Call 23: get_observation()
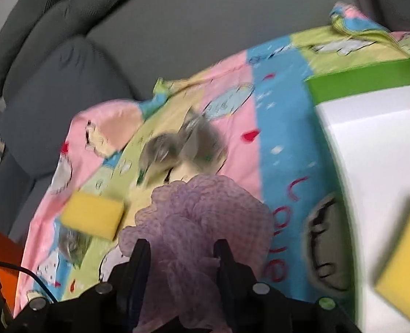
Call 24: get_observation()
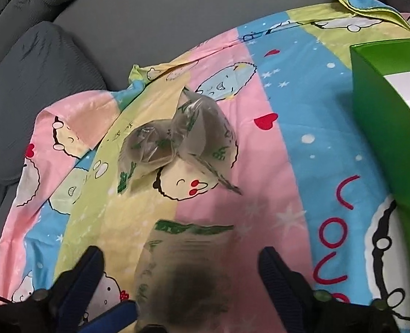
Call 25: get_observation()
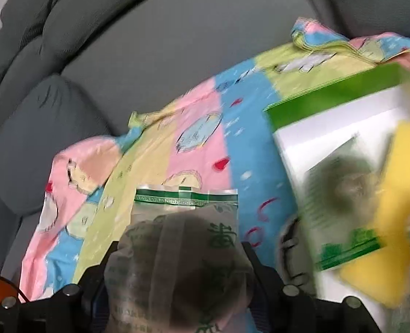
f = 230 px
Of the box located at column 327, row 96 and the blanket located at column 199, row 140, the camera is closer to the box.
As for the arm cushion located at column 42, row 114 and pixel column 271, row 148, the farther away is the arm cushion located at column 42, row 114.
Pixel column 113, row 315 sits three inches from the camera.
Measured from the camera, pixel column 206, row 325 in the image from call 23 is three inches away.
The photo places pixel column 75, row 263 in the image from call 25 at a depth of sixteen inches.
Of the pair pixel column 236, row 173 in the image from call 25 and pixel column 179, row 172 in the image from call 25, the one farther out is pixel column 179, row 172 in the image from call 25.
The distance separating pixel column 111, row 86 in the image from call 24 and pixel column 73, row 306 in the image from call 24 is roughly twenty-five inches.
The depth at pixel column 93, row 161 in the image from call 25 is twenty-one inches.
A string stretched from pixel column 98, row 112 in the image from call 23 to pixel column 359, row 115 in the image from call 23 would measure twenty-one inches.
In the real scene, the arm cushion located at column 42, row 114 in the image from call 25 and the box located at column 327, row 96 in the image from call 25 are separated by twenty-six inches, point to point.
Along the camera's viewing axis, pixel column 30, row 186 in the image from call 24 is fourteen inches out.
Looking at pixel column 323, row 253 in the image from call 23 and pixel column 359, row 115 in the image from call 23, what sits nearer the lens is pixel column 323, row 253 in the image from call 23.
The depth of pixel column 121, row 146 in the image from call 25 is twenty-four inches.
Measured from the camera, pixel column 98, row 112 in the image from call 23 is twenty inches away.
